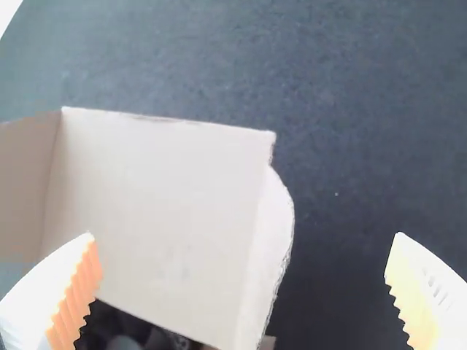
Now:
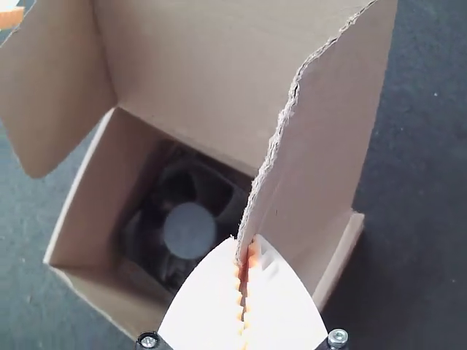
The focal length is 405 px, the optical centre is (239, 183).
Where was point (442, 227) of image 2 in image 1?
[356, 326]
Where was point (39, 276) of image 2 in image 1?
out of view
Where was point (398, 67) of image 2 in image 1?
[294, 172]
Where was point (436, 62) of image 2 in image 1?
[335, 155]
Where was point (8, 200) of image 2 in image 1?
out of view
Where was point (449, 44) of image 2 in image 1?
[349, 129]
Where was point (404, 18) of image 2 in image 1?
[298, 112]
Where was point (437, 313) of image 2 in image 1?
out of view
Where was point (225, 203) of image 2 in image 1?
[148, 336]
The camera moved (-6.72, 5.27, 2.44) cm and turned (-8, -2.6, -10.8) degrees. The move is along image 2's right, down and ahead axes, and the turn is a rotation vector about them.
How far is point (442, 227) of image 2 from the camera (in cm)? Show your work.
Match in image 1: (356, 326)
Lens distortion: too large to triangulate
Estimated depth ≈ 26.0 cm
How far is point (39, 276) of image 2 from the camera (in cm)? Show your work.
Match in image 1: out of view, so can't triangulate
Estimated depth ≈ 35.6 cm
